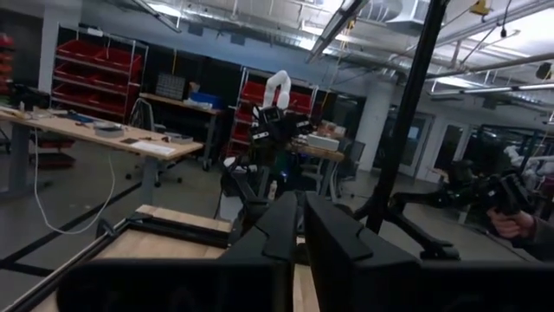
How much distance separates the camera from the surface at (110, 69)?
I'd estimate 4.384 m.
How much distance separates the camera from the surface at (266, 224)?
I'd estimate 0.076 m.
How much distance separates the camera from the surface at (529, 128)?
I'd estimate 4.750 m.
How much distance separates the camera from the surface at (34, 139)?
I'd estimate 2.833 m.
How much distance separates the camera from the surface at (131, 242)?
I'd estimate 0.778 m.
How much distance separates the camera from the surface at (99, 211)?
I'd estimate 2.622 m.
